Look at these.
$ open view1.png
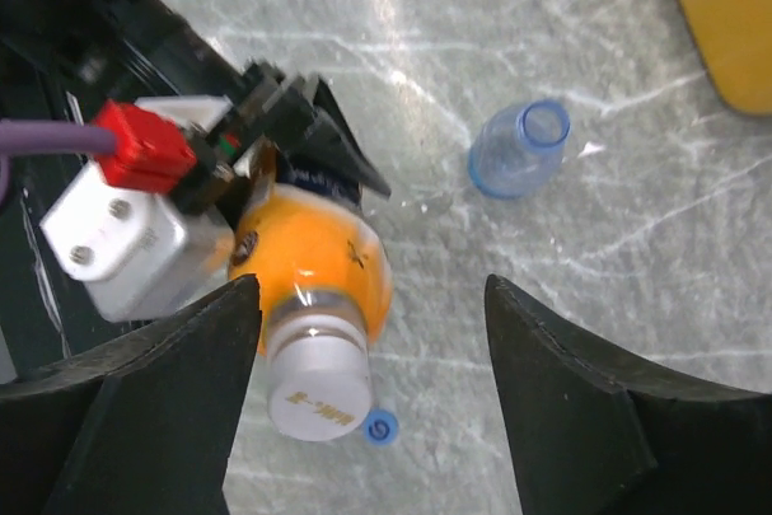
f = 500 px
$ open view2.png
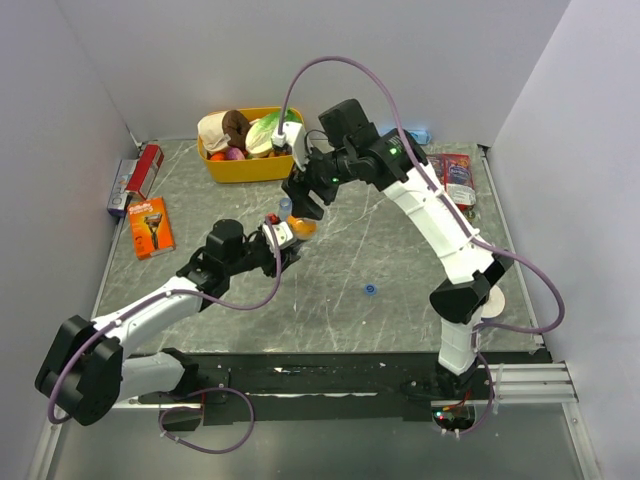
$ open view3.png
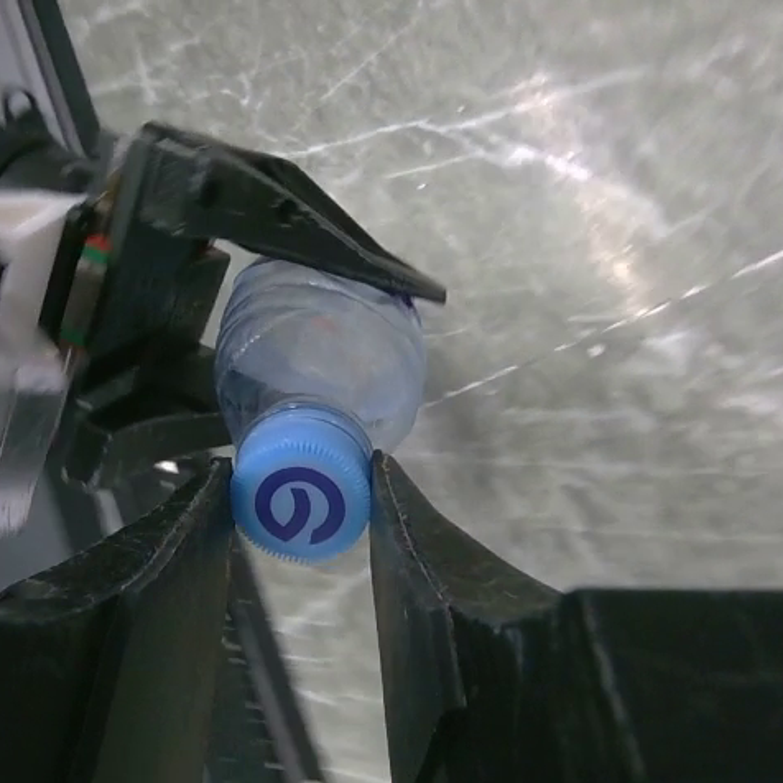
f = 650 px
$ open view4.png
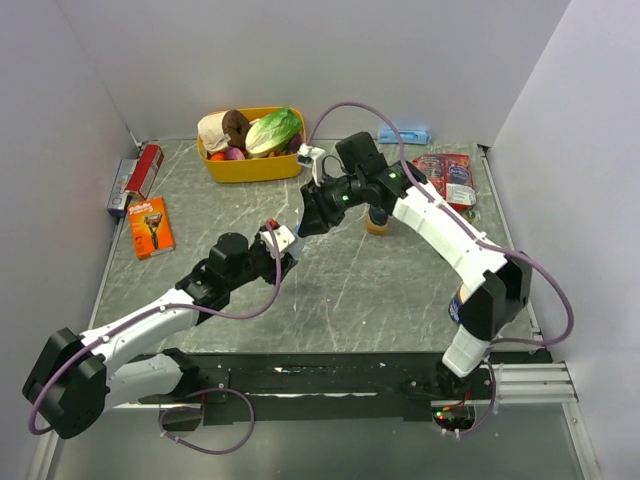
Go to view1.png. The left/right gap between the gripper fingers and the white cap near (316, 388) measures 0.6 inches to the left.
